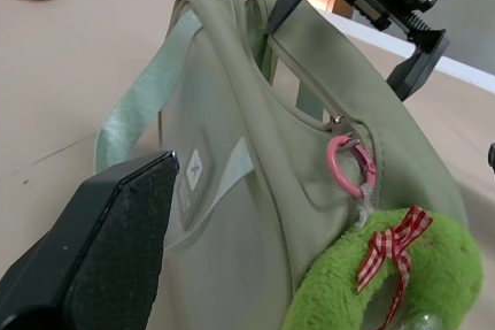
- Of the pale green webbing strap located at (140, 105) and the green pouch, which has the smaller depth?
- the green pouch
- Judging by the image, how wide do you think the pale green webbing strap located at (140, 105) is?
- 2.3 cm
- Can you estimate how far the pale green webbing strap located at (140, 105) is from the green pouch located at (261, 207)?
- 14.1 cm
